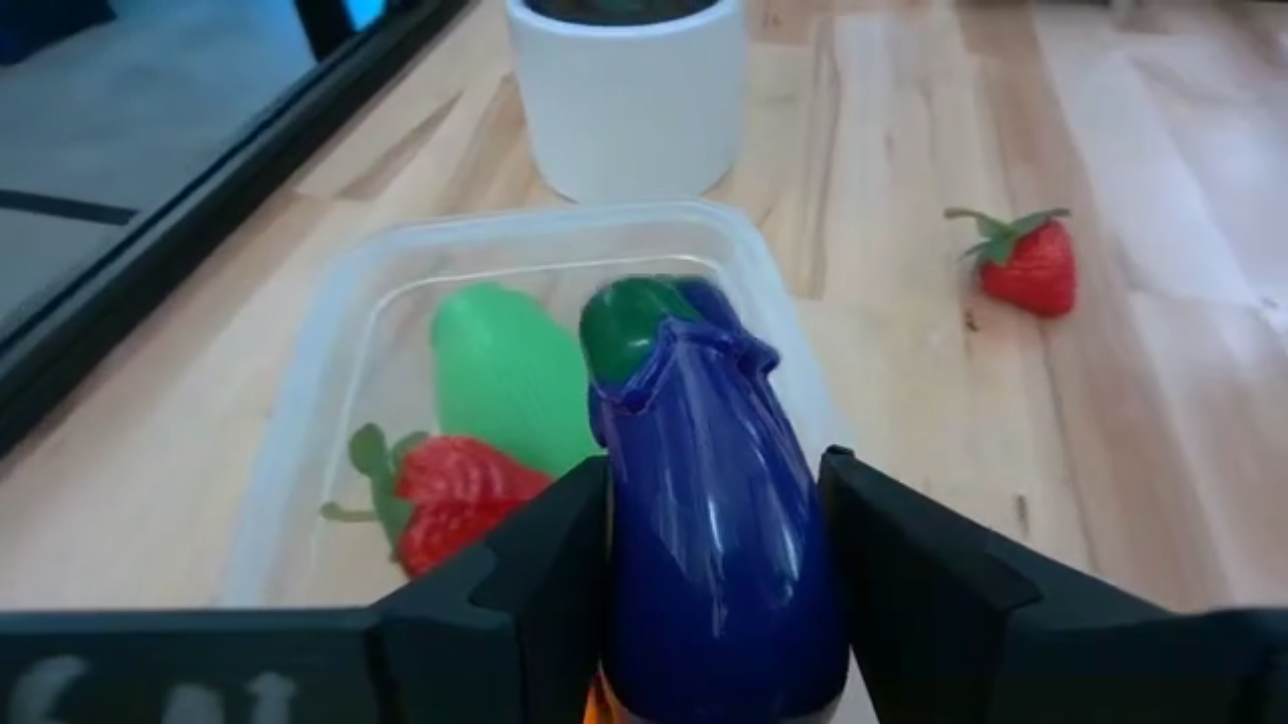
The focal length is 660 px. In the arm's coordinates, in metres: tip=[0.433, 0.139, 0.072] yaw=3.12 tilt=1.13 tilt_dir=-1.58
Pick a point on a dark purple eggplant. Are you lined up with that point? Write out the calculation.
Dark purple eggplant: pixel (693, 421)
Spot straight below the gripper: (711, 482)
Gap right in the image ≈ -0.004 m
Gap up in the image ≈ -0.008 m, ignoring height (the point only appears above the landing spot because of the viewpoint)
Image right, in the arm's axes = (cos(yaw), sin(yaw)) = (cos(3.12), sin(3.12)) = (-1.000, 0.022)
Image up, in the arm's axes = (-sin(yaw), cos(yaw)) = (-0.022, -1.000)
Move = gap right × image right + gap up × image up = -0.004 × (-1.000, 0.022) + (-0.008) × (-0.022, -1.000) = (0.004, 0.008) m
Target = tip + move = (0.433, 0.139) + (0.004, 0.008) = (0.437, 0.147) m
Length of the move = √(0.004² + 0.008²) = 0.009 m
Lined up (within 0.02 m)? 0.009 < 0.02, so yes
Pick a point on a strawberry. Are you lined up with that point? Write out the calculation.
Strawberry: pixel (453, 511)
Spot straight below the gripper: (711, 482)
Gap right in the image ≈ -0.048 m
Gap up in the image ≈ 0.004 m
Image right, in the arm's axes = (cos(yaw), sin(yaw)) = (cos(3.12), sin(3.12)) = (-1.000, 0.022)
Image up, in the arm's axes = (-sin(yaw), cos(yaw)) = (-0.022, -1.000)
Move = gap right × image right + gap up × image up = -0.048 × (-1.000, 0.022) + 0.004 × (-0.022, -1.000) = (0.048, -0.005) m
Target = tip + move = (0.433, 0.139) + (0.048, -0.005) = (0.481, 0.134) m
Length of the move = √(0.048² + (-0.005)²) = 0.048 m
Lined up (within 0.02 m)? 0.048 ≥ 0.02, so no
